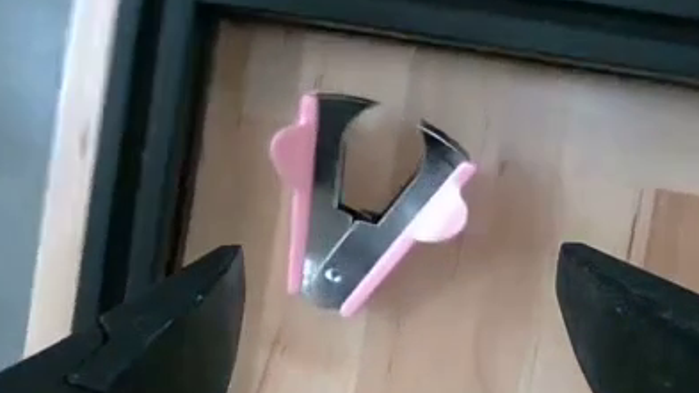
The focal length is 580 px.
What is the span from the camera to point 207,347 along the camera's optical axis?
0.09m

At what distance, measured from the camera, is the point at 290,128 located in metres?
0.14

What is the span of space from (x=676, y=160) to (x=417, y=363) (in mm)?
88

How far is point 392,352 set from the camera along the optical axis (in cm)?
16.1

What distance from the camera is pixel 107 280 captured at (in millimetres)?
143

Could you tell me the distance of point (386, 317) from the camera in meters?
0.16

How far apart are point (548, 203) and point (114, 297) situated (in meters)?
0.11

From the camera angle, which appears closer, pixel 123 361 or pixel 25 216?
pixel 123 361

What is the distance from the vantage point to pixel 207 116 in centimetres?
15.8

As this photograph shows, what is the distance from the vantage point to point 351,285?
0.15 metres

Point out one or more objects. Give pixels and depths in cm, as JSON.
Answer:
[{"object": "pink staple remover", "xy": [335, 253], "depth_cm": 14.6}]

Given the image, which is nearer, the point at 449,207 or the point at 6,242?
the point at 449,207

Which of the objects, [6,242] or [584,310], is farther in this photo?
[6,242]

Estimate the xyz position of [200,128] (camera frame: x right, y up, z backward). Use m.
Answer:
(-0.041, 0.019, -0.158)

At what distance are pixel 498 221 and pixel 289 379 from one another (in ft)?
0.24

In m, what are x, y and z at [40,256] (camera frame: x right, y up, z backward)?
(-0.089, -0.017, -0.166)

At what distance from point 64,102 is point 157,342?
0.12m

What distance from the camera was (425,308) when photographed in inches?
6.25
